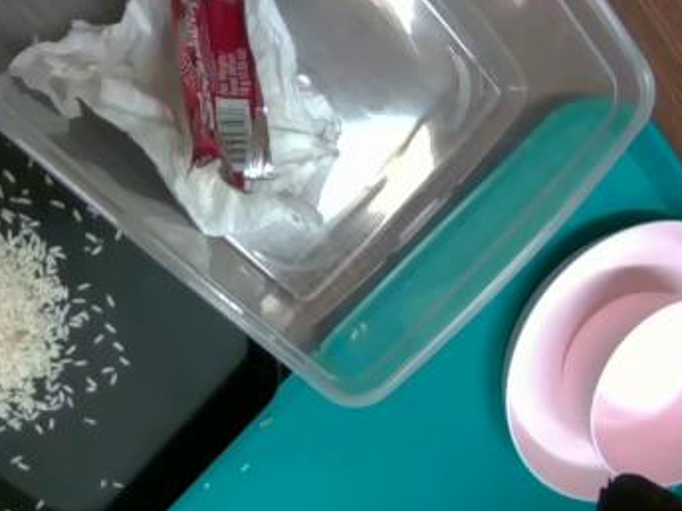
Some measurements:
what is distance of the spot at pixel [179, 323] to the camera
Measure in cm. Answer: Approximately 34.1 centimeters.
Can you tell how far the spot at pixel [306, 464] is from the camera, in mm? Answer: The spot at pixel [306, 464] sits about 384 millimeters away.
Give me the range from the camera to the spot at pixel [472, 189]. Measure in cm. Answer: The camera is 35.6 centimeters from the spot at pixel [472, 189].
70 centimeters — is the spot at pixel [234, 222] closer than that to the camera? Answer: Yes.
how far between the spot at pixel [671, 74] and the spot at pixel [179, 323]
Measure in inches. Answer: Straight line: 12.5 inches.
